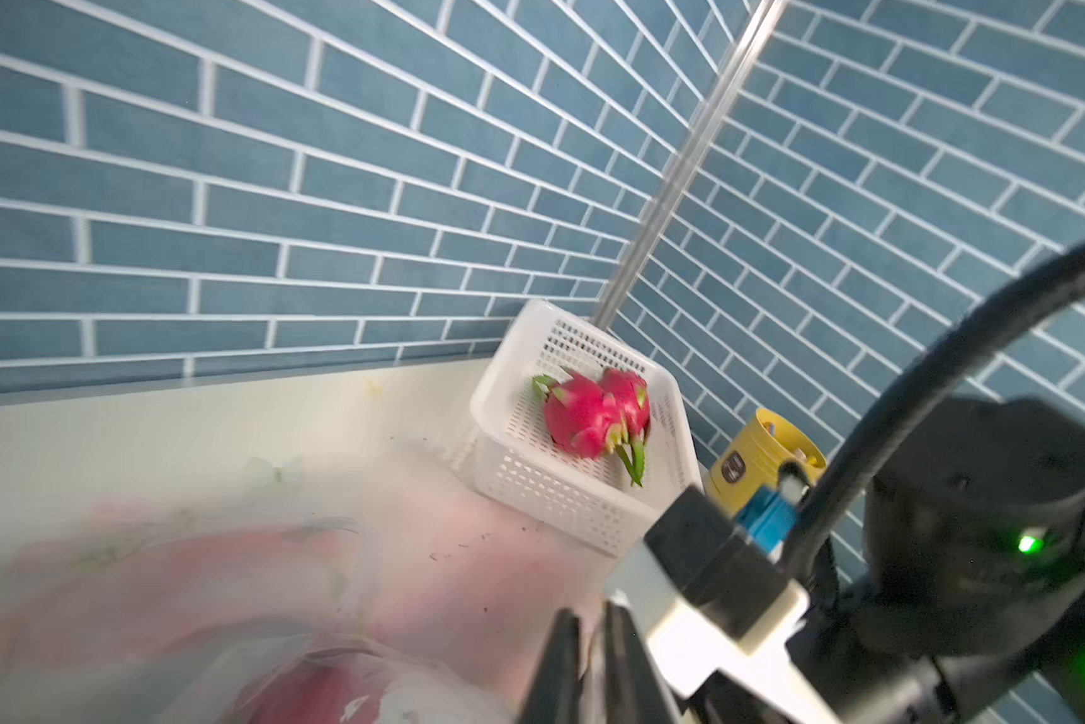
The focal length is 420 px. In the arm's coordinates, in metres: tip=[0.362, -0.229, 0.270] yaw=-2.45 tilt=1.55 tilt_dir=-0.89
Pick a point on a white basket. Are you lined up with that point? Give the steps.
White basket: at (577, 494)
Going straight down, the gripper lands: below the picture
Offset right in the picture: about 0.084 m
Offset up in the picture: about 0.249 m
Picture right, in the arm's axes = (cos(yaw), sin(yaw)) = (cos(-2.45), sin(-2.45)) = (-0.770, -0.638)
Picture up, in the arm's axes = (-sin(yaw), cos(yaw)) = (0.638, -0.770)
Move = offset right * picture right + offset up * picture up = 0.084 * (-0.770, -0.638) + 0.249 * (0.638, -0.770) = (0.094, -0.245) m
New position = tip + move = (0.362, -0.229) + (0.094, -0.245) = (0.456, -0.474) m
Length of the move = sqrt(0.094^2 + (-0.245)^2) = 0.262 m
Lined up (within 0.02 m)? 0.262 >= 0.02, so no
